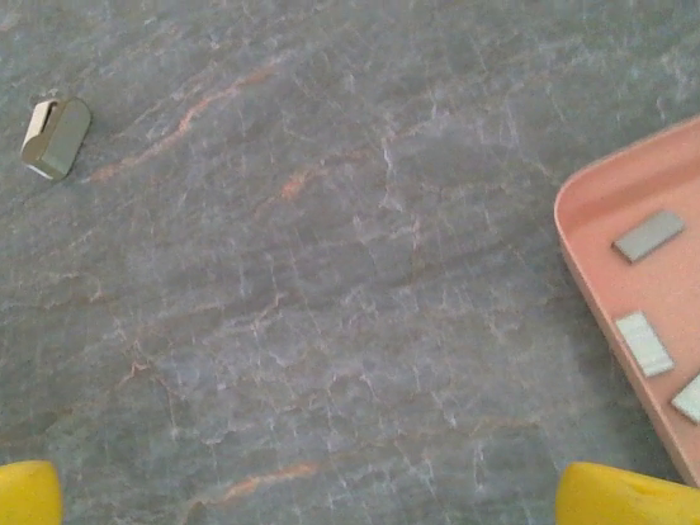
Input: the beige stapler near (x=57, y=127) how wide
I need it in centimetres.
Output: 4.2 centimetres.
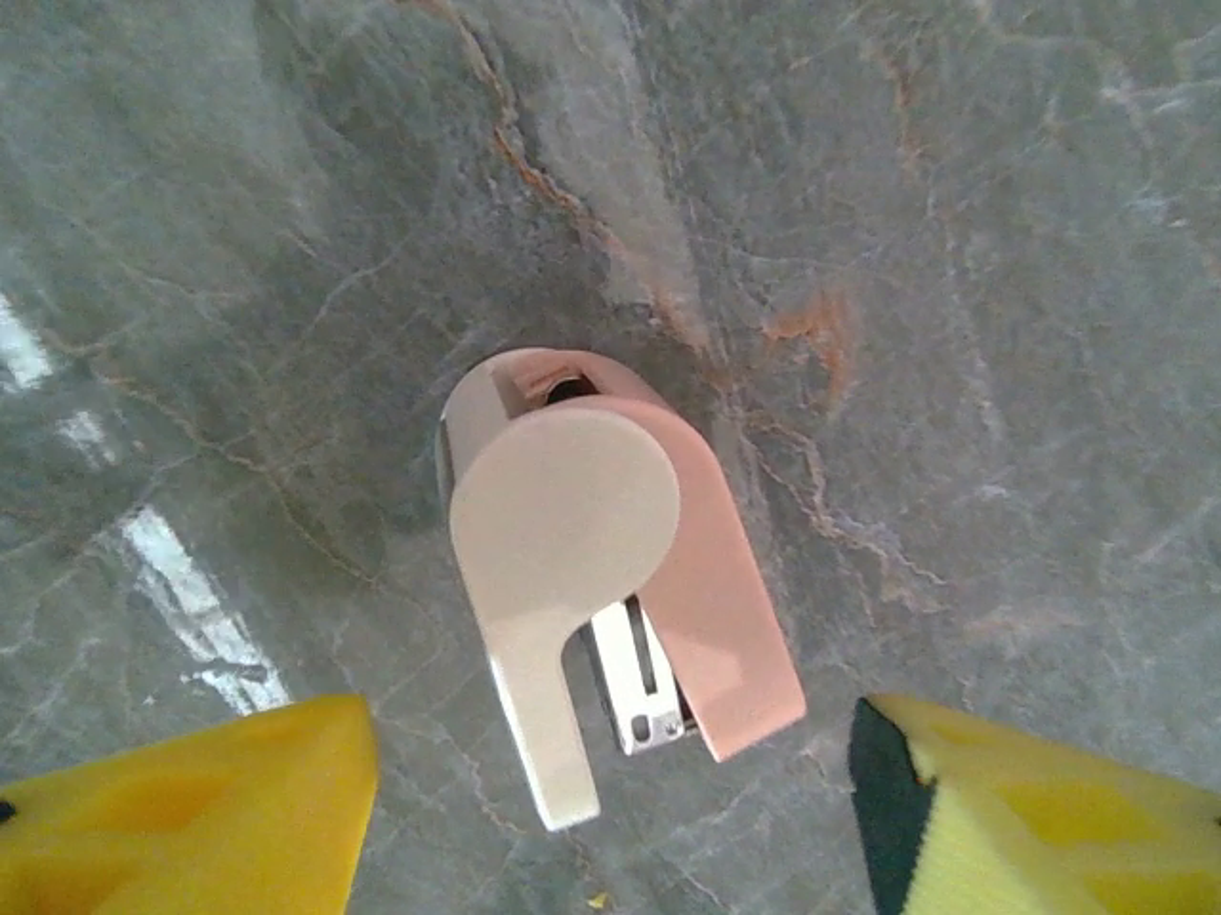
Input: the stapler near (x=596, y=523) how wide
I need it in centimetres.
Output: 3.4 centimetres.
